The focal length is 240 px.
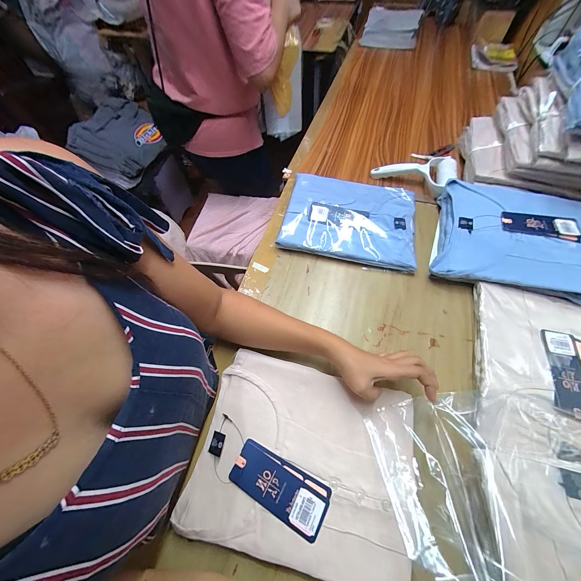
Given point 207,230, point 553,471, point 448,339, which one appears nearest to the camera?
point 553,471

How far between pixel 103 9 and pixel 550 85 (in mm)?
1872

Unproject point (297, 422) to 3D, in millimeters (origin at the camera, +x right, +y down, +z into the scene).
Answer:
(10, 177, 329)

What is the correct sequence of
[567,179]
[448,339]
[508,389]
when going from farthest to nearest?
1. [567,179]
2. [448,339]
3. [508,389]

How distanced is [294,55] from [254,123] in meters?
0.200

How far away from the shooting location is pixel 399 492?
260 mm

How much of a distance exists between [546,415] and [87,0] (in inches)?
118.64

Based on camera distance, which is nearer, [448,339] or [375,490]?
[375,490]

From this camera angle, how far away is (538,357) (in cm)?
35.7

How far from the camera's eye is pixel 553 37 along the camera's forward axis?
795mm

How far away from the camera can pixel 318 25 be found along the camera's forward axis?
47.60 inches

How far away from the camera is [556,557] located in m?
0.224

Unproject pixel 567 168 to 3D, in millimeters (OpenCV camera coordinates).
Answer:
(496, -218, 436)

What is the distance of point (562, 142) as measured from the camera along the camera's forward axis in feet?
1.358

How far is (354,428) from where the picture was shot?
1.058 ft

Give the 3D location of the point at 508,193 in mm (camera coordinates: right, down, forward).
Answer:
(425, -190, 476)

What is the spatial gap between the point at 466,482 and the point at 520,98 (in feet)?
2.508

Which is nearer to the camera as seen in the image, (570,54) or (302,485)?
(302,485)

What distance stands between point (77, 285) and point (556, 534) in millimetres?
462

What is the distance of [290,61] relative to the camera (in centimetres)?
67.9

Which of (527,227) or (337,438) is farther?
(527,227)

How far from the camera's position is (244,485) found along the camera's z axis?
29.8cm

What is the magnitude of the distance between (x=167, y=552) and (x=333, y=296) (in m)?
0.395
